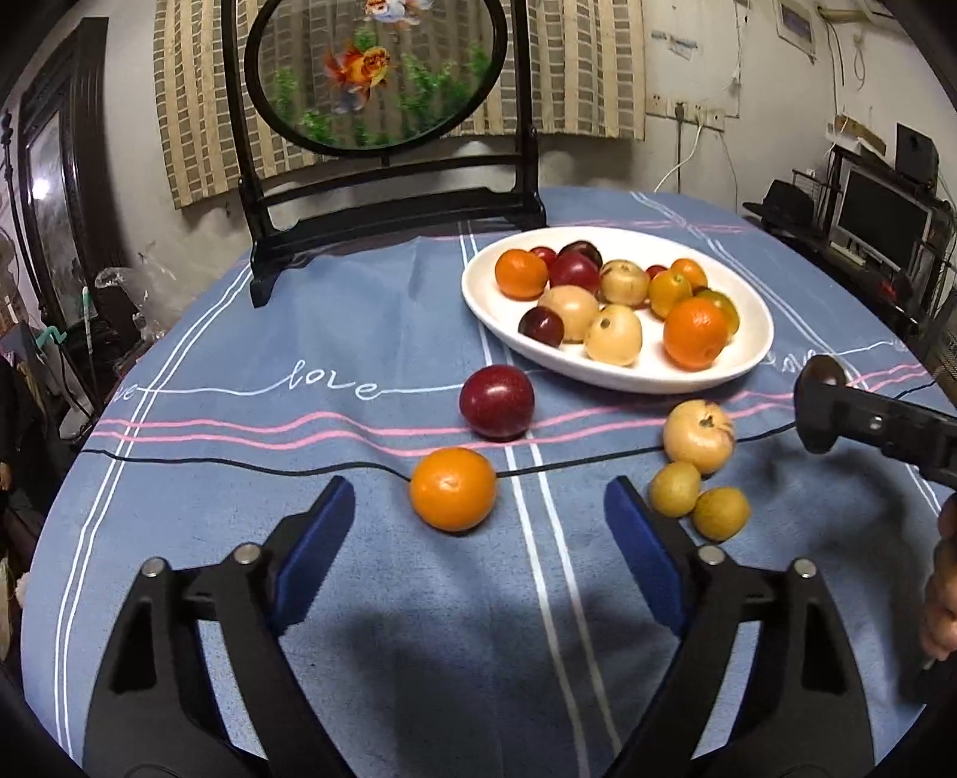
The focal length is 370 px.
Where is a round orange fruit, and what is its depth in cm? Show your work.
Location: (453, 485)
Opposite edges: (408, 490), (496, 490)
Size in the image = 496 − 408 = 88 px
Actual size ≈ 3.7 cm
Distance from the camera = focal length × actual size ÷ size in the image = 370 × 3.7 ÷ 88 = 15.6 cm
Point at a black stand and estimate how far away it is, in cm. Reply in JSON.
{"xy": [277, 249], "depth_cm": 39.4}
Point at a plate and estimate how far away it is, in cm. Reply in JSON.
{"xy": [755, 336], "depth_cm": 21.7}
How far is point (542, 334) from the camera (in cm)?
21.8
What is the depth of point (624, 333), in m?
0.205
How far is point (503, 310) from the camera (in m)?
0.281
